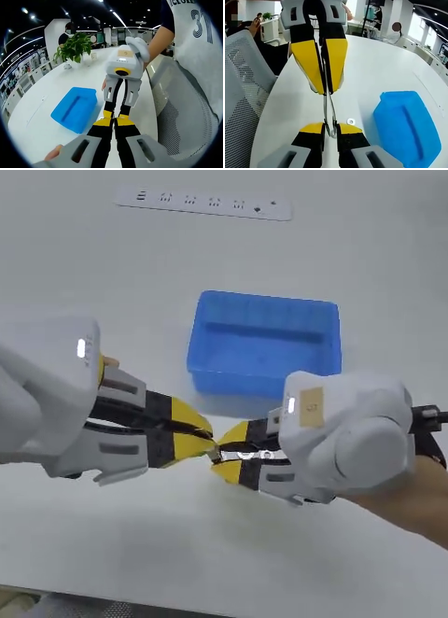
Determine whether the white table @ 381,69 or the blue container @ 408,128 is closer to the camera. The blue container.
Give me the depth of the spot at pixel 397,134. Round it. 6 inches.
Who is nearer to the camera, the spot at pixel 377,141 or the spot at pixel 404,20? The spot at pixel 377,141.
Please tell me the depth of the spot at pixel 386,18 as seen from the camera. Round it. 123 inches.
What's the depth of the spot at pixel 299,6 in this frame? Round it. 3 inches.
